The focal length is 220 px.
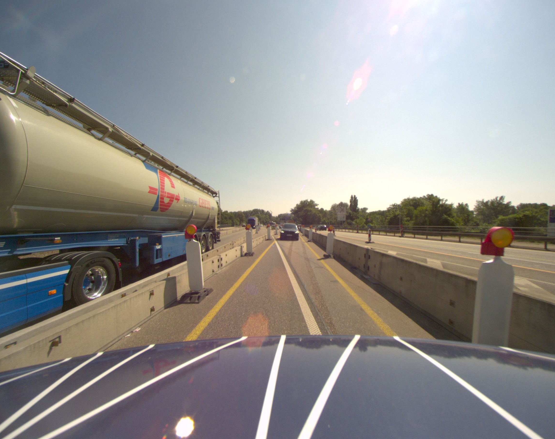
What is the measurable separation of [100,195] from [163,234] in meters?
4.42

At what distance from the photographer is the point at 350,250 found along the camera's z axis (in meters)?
8.68

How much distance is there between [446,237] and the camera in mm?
22526

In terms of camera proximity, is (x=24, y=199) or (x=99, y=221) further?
(x=99, y=221)

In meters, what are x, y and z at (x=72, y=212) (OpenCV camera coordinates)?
(-3.59, -0.11, 3.98)

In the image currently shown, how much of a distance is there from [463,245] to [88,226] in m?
21.6

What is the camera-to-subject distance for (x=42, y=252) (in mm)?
3863

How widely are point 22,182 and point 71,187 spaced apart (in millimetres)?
712

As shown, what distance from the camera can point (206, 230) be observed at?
46.6 ft

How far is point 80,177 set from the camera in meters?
4.02

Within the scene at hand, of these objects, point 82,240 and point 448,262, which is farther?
point 448,262

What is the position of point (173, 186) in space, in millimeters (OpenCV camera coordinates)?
(-3664, -1148, 7951)

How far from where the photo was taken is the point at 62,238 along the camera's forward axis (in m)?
4.21

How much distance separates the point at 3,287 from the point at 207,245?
8511mm

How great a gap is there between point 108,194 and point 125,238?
70.4 inches

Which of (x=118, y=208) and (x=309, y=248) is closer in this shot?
(x=118, y=208)

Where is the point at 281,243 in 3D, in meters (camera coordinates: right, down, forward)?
(0.41, 2.00, 17.94)

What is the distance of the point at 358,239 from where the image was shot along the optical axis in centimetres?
2337

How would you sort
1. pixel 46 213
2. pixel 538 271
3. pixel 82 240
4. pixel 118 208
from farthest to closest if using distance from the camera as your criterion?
1. pixel 538 271
2. pixel 118 208
3. pixel 82 240
4. pixel 46 213

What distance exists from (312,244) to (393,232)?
68.2ft

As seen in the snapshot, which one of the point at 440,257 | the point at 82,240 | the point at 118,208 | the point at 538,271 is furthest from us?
the point at 440,257

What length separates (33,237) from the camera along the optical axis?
12.0 ft

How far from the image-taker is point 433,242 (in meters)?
18.6
